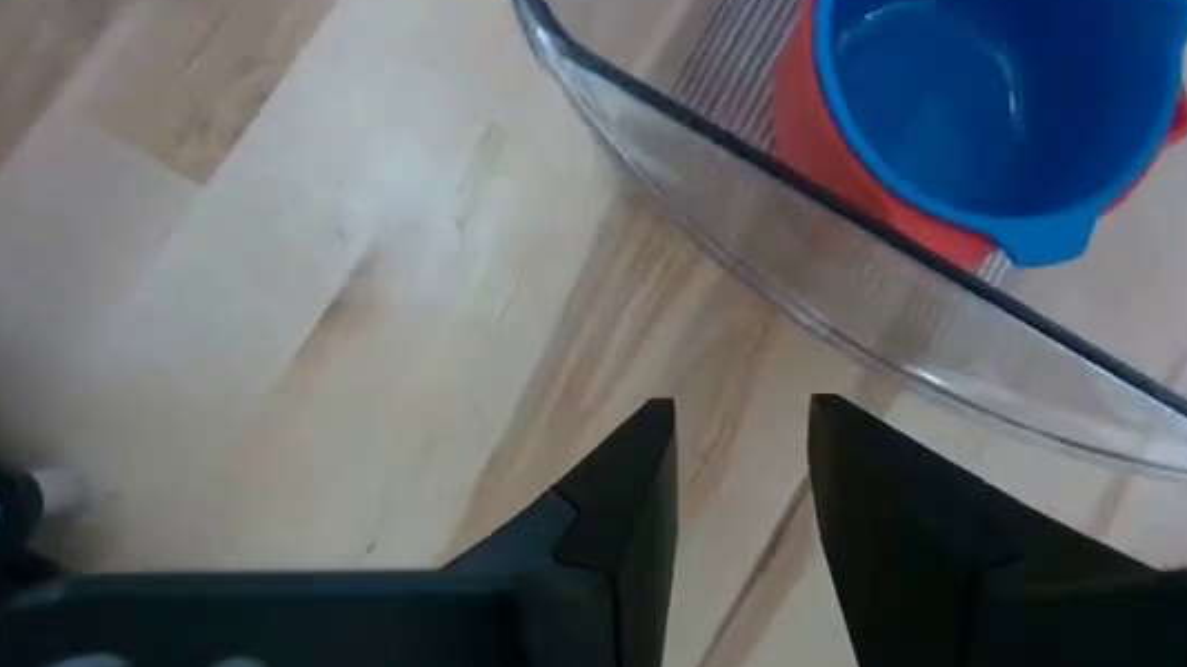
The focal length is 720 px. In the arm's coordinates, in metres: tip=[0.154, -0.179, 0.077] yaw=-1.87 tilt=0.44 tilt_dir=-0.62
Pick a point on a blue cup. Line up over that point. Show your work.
Blue cup: at (992, 61)
Where the gripper would land: (666, 396)
Gap right in the image ~ 0.089 m
Gap up in the image ~ 0.091 m
Image right, in the arm's axes = (cos(yaw), sin(yaw)) = (cos(-1.87), sin(-1.87)) = (-0.295, -0.956)
Image up, in the arm's axes = (-sin(yaw), cos(yaw)) = (0.956, -0.295)
Move = gap right * image right + gap up * image up = 0.089 * (-0.295, -0.956) + 0.091 * (0.956, -0.295) = (0.061, -0.112) m
Goal = tip + move = (0.154, -0.179) + (0.061, -0.112) = (0.215, -0.291) m
Distance to move = sqrt(0.061**2 + (-0.112)**2) = 0.128 m
Lined up already (within 0.02 m)? 0.128 >= 0.02, so no
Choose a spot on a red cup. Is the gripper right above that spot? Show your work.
Red cup: at (814, 107)
Where the gripper would land: (666, 396)
Gap right in the image ~ 0.028 m
Gap up in the image ~ 0.066 m
Image right, in the arm's axes = (cos(yaw), sin(yaw)) = (cos(-1.87), sin(-1.87)) = (-0.295, -0.956)
Image up, in the arm's axes = (-sin(yaw), cos(yaw)) = (0.956, -0.295)
Move = gap right * image right + gap up * image up = 0.028 * (-0.295, -0.956) + 0.066 * (0.956, -0.295) = (0.055, -0.046) m
Goal = tip + move = (0.154, -0.179) + (0.055, -0.046) = (0.209, -0.225) m
Distance to move = sqrt(0.055**2 + (-0.046)**2) = 0.072 m
Lined up (within 0.02 m)? 0.072 >= 0.02, so no
